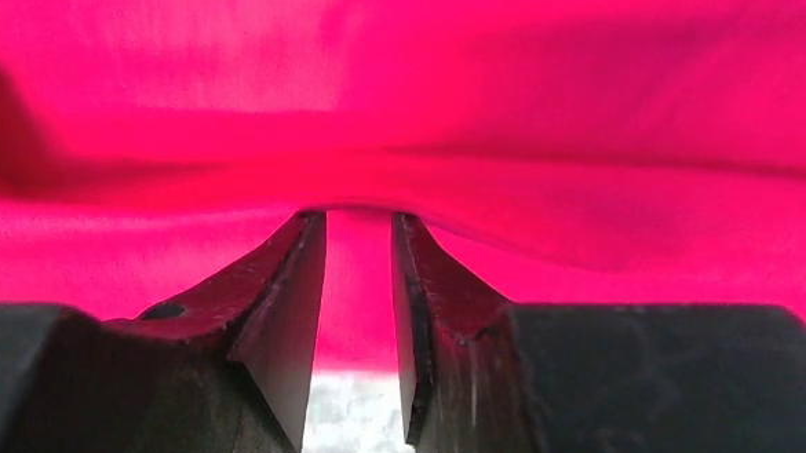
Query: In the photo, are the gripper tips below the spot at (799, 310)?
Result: no
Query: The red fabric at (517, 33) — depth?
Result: 5.2 in
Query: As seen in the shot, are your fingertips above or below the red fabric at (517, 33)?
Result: below
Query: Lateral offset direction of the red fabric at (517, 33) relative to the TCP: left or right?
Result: right
